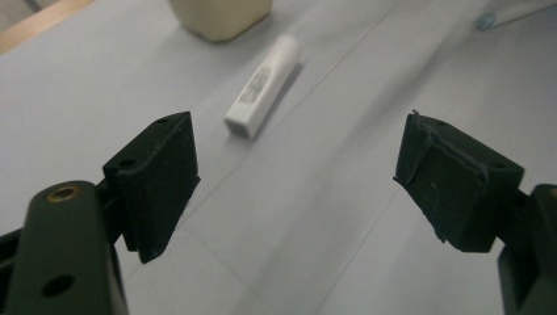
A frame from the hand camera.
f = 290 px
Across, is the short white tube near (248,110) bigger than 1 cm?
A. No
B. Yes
B.
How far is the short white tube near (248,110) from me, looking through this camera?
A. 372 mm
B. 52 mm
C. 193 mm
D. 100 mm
C.
